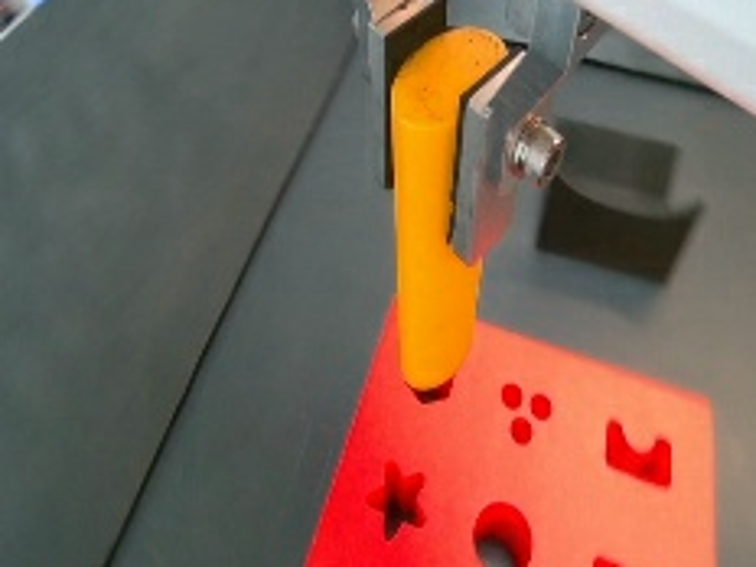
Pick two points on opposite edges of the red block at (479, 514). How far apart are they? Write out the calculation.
Actual size ~ 23.6 cm
Endpoints: (324, 514), (712, 514)
Apparent size = 712 - 324 = 388 px
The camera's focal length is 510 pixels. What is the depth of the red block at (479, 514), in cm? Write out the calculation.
Distance = focal length * actual size / apparent size = 510 * 23.6 / 388 = 31.0 cm
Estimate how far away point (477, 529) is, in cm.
32.2
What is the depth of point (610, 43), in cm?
58.8
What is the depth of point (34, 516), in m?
0.313
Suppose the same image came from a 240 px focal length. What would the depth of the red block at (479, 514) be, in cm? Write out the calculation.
Distance = focal length * actual size / apparent size = 240 * 23.6 / 388 = 14.6 cm
